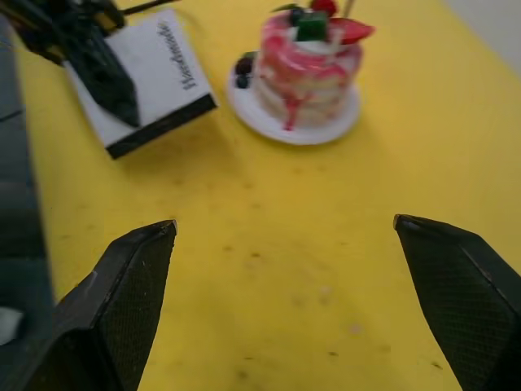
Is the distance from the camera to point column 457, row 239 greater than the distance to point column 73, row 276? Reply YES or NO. NO
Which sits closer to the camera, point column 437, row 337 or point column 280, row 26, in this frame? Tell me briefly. Point column 437, row 337, I think.
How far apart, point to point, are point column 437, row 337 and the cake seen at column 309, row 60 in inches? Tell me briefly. Around 7.7 in.
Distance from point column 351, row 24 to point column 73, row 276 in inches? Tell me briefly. 10.1 in
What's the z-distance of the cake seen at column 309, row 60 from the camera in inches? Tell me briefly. It's about 8.9 in away.
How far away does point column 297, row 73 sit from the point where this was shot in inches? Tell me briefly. It's 9.0 in away.
